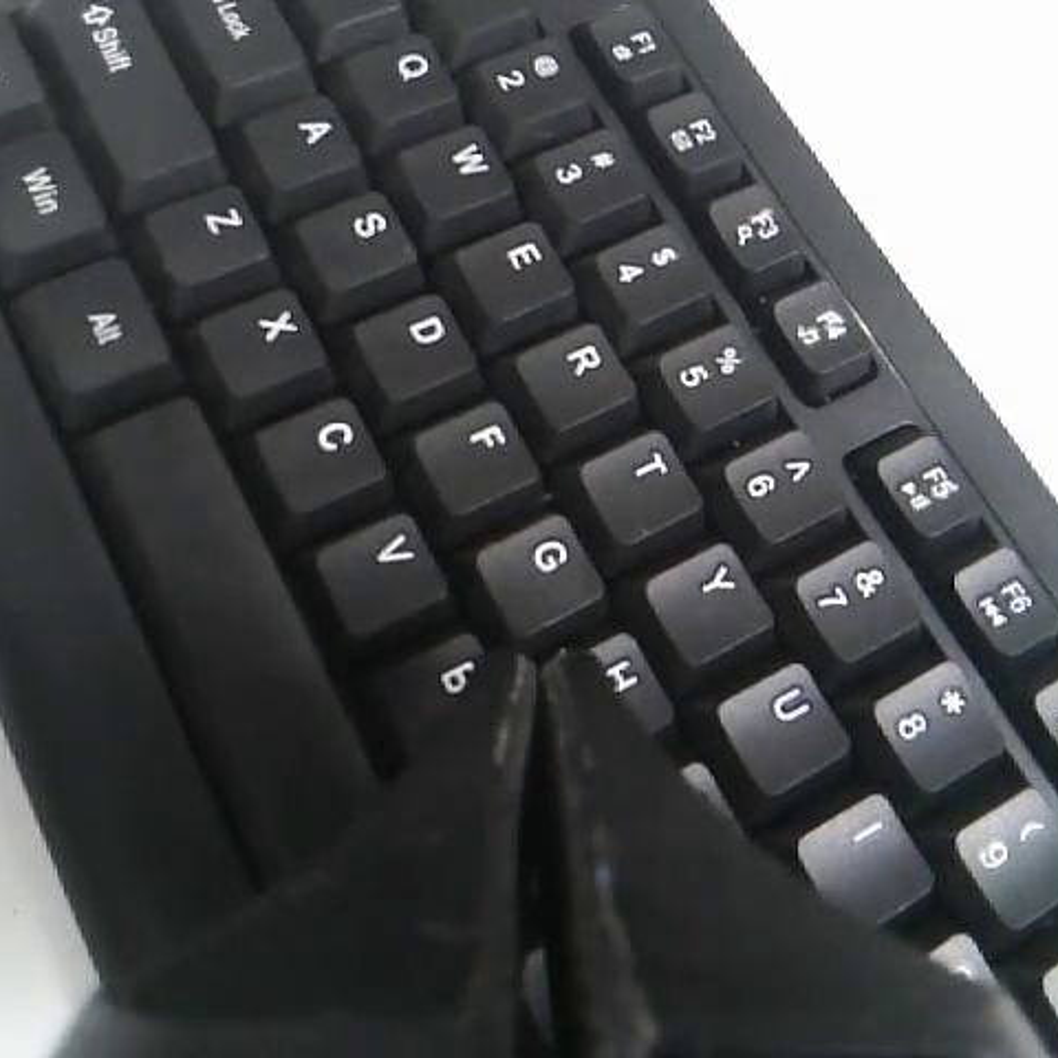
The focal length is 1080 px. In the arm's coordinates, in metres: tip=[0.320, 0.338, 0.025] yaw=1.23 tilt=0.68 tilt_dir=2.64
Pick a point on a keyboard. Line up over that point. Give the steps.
Keyboard: at (344, 347)
Spot straight below the gripper: (513, 795)
Error right in the picture ≈ -0.025 m
Error up in the picture ≈ 0.061 m
Picture right, in the arm's axes = (cos(yaw), sin(yaw)) = (cos(1.23), sin(1.23)) = (0.334, 0.942)
Picture up, in the arm's axes = (-sin(yaw), cos(yaw)) = (-0.942, 0.334)
Move = error right × picture right + error up × picture up = -0.025 × (0.334, 0.942) + 0.061 × (-0.942, 0.334) = (-0.066, -0.003) m
Goal = tip + move = (0.320, 0.338) + (-0.066, -0.003) = (0.254, 0.335) m
Distance to move = √((-0.066)² + (-0.003)²) = 0.066 m
Lined up before moving (within 0.02 m)? 0.066 ≥ 0.02, so no
